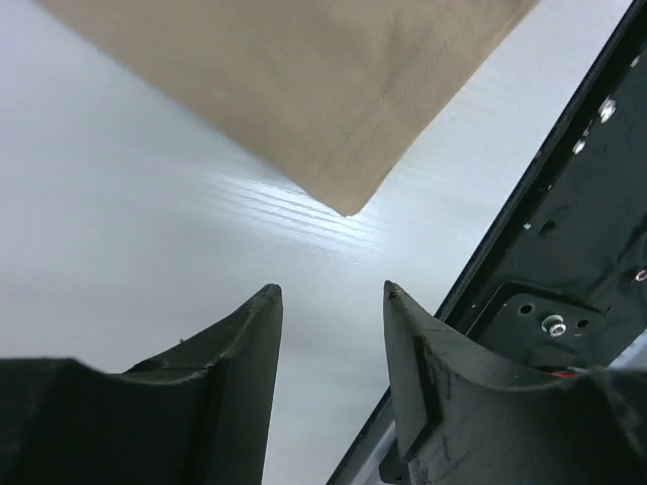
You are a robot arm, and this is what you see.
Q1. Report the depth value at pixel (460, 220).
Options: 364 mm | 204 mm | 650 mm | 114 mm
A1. 204 mm

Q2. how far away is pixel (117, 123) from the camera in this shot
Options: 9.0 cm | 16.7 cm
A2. 16.7 cm

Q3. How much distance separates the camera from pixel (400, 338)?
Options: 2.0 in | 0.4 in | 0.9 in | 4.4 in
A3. 4.4 in

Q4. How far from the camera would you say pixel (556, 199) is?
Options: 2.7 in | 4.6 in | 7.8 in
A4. 7.8 in

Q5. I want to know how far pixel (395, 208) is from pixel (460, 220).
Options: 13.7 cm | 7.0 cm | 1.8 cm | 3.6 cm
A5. 3.6 cm

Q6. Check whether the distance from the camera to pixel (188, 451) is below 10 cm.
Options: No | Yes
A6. Yes

